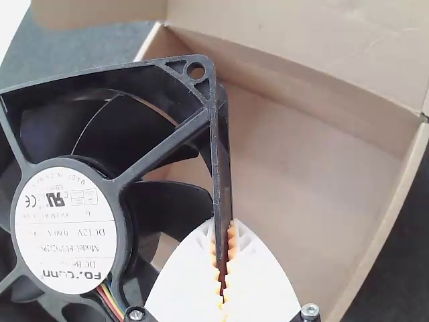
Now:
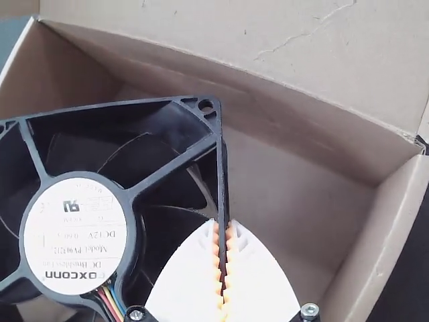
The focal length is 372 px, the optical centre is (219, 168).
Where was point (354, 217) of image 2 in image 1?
[389, 178]
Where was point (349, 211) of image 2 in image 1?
[385, 174]
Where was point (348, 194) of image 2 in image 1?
[384, 162]
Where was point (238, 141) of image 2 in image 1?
[307, 123]
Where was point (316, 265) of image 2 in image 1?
[363, 213]
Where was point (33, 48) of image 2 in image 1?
[157, 47]
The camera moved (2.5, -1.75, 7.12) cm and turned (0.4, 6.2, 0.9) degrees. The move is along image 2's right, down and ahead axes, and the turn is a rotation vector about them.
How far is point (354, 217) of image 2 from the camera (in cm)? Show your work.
In image 1: (389, 178)
Lens distortion: too large to triangulate
Depth ≈ 17.5 cm
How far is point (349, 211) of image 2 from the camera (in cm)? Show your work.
In image 1: (385, 174)
Lens distortion: too large to triangulate
Depth ≈ 17.6 cm
